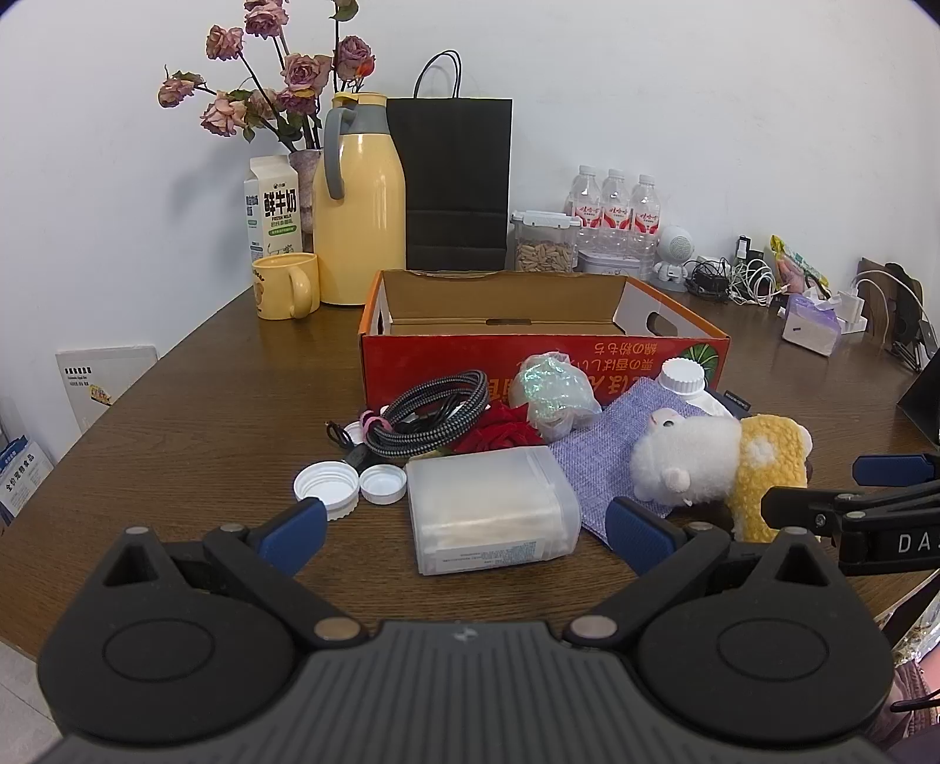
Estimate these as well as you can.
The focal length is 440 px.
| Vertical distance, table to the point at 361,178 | 18 cm |
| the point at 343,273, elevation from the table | 5 cm |
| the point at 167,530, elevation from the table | 0 cm |
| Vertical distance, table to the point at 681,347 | 6 cm |
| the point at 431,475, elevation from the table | 4 cm |
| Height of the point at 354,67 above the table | 36 cm |
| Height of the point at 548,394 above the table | 5 cm |
